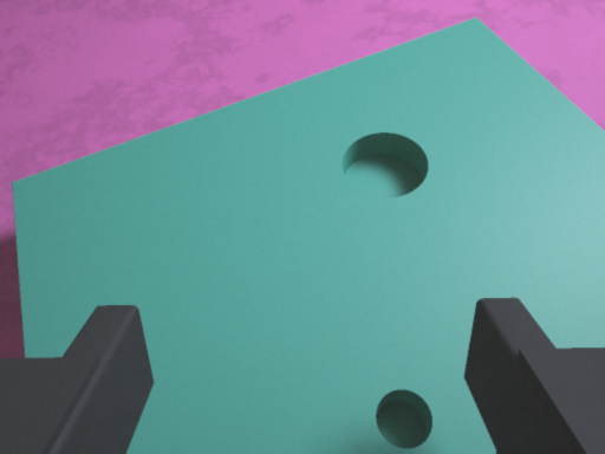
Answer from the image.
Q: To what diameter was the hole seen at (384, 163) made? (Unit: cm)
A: 3.1
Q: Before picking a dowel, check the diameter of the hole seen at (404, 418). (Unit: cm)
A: 1.5
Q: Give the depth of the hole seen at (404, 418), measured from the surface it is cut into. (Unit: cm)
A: 1.3
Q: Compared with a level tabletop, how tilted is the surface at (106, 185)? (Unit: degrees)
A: 0
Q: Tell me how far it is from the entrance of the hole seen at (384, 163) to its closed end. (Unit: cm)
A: 1.2
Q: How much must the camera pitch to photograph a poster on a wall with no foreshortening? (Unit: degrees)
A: 57
